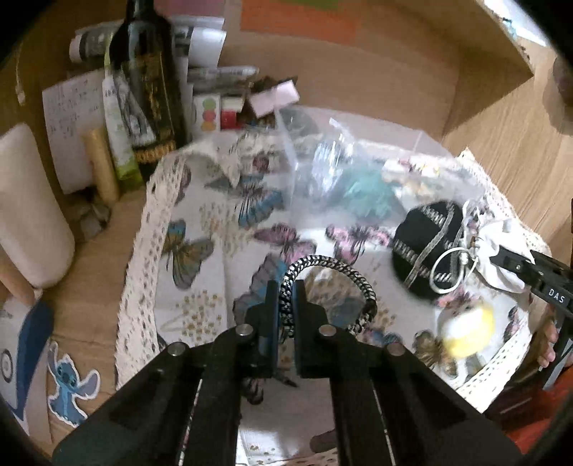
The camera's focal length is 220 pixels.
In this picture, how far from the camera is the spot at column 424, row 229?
160 mm

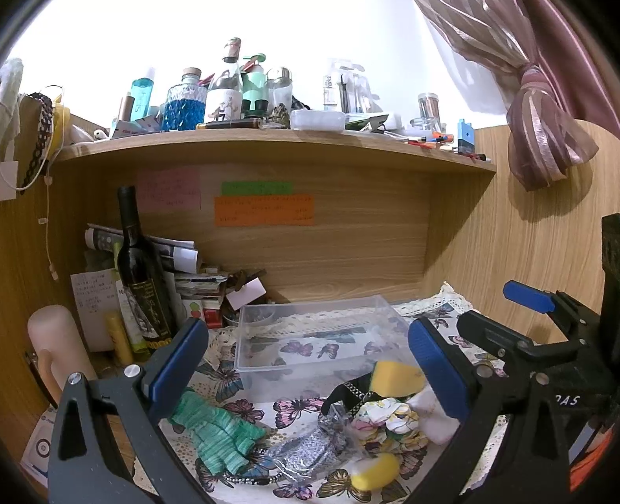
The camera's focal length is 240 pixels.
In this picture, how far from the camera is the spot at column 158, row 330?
294 mm

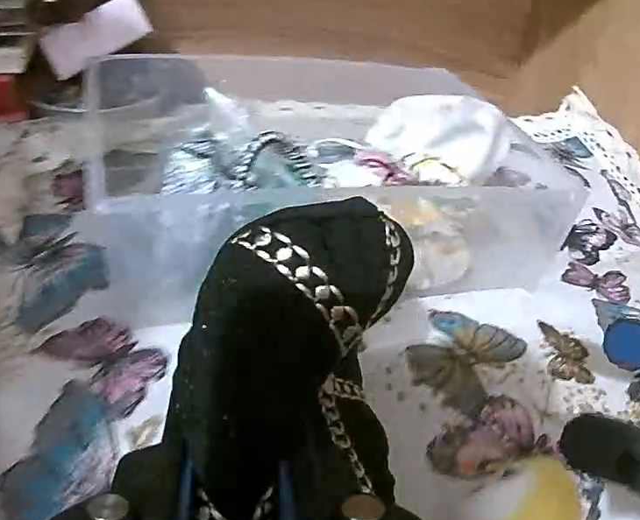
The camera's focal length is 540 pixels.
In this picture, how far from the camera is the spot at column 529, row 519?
149 mm

